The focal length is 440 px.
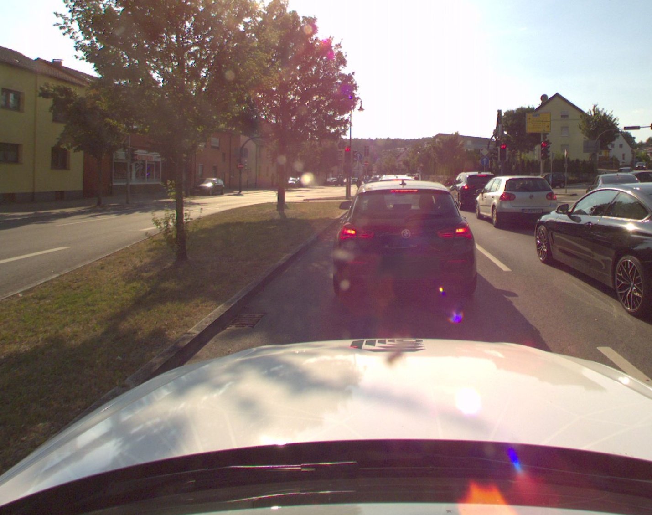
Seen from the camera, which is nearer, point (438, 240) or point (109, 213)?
point (438, 240)

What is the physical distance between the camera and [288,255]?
8041mm

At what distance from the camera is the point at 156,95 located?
292 inches

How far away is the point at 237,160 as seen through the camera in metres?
56.5

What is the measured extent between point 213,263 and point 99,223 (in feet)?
35.0

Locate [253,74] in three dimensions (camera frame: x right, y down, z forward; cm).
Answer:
(-128, -321, 767)

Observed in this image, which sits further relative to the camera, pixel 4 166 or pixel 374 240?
pixel 4 166

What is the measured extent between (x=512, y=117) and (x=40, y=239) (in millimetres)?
50038

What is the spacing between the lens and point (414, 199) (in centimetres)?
511

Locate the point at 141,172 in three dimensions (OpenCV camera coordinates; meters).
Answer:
(-15.51, -7.30, 39.37)

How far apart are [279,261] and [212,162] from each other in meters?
44.7

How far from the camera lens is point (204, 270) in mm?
6946

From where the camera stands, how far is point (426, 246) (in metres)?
4.93

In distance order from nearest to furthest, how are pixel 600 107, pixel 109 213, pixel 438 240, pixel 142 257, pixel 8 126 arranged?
pixel 438 240 < pixel 142 257 < pixel 109 213 < pixel 8 126 < pixel 600 107

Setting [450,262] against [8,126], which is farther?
[8,126]

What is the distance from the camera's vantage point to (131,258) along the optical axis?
8.35 metres

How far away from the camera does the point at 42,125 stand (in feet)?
85.2

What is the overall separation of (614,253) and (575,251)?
2667mm

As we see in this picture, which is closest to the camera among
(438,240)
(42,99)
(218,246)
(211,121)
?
(438,240)

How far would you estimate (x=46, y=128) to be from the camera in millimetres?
26341

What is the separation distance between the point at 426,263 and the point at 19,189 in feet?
88.0

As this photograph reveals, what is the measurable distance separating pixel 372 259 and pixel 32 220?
57.8ft

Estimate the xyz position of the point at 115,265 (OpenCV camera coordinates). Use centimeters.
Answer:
(-327, 6, 764)
